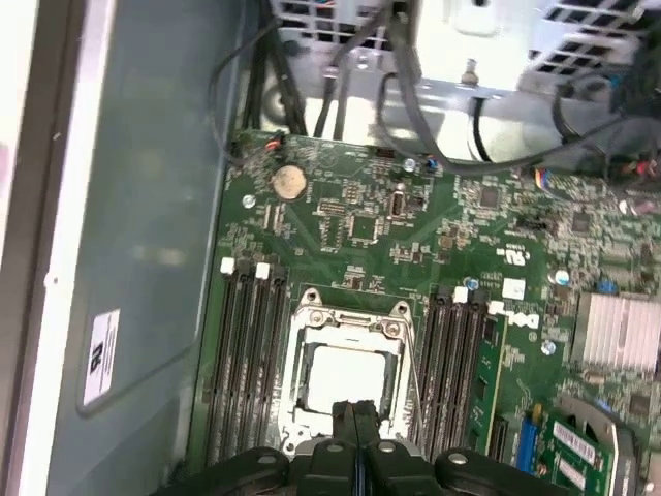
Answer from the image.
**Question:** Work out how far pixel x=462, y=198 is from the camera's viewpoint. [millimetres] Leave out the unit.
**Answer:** 251

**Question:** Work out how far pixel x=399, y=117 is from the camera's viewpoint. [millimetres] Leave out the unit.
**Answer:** 266

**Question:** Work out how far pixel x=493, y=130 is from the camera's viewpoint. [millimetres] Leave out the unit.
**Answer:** 263

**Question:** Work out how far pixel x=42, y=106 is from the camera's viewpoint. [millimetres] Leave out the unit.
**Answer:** 101

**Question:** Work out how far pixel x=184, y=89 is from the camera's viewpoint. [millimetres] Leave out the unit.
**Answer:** 178

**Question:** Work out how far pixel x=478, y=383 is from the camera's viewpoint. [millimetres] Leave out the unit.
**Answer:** 239

